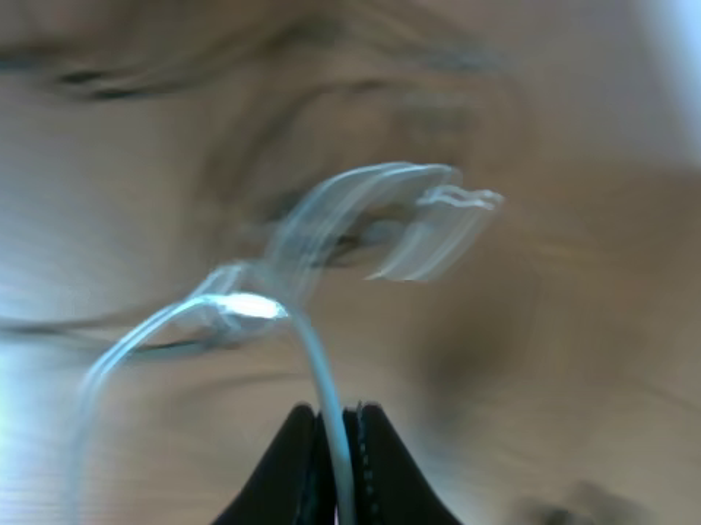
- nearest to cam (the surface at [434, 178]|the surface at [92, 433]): The surface at [92, 433]
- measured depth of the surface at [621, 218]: 693 mm
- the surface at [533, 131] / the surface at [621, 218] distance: 265 mm
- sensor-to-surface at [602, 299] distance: 669 mm
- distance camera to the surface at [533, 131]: 527 mm
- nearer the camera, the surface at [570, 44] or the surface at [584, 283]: The surface at [570, 44]
